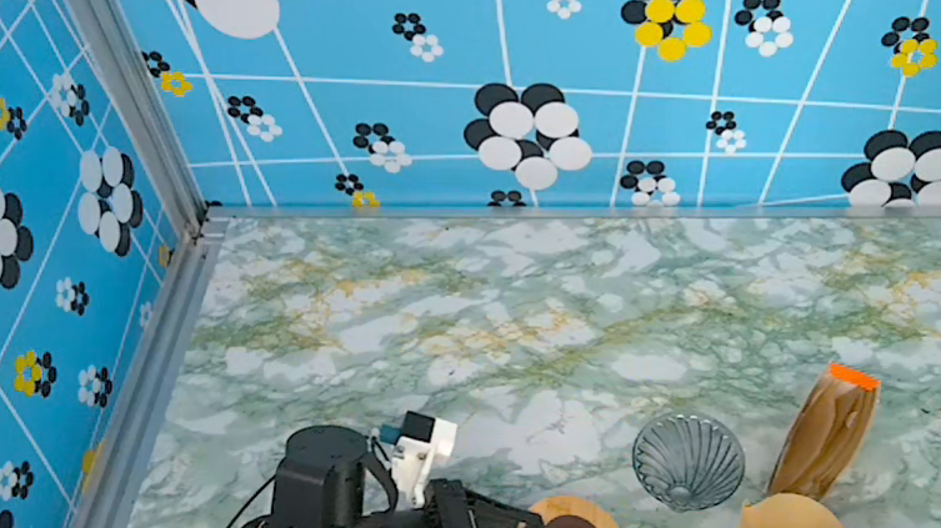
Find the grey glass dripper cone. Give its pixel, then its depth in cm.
(684, 461), 95.2 cm
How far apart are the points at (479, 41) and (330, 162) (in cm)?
28.0
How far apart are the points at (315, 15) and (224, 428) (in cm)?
47.8
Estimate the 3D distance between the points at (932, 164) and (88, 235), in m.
1.04
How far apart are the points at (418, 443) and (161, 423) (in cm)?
43.7
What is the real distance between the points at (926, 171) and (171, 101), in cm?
96.7
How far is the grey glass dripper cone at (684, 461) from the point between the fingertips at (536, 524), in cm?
23.5
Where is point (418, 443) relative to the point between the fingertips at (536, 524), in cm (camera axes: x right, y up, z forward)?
-9.7, 7.0, -1.2
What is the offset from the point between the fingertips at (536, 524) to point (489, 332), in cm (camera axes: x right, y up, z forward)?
-7.0, 14.7, 33.6
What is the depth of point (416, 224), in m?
1.23
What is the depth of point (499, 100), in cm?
114.7
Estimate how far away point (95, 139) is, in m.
1.05
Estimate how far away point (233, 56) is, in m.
1.08
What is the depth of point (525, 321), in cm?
112.0
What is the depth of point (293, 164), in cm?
121.2
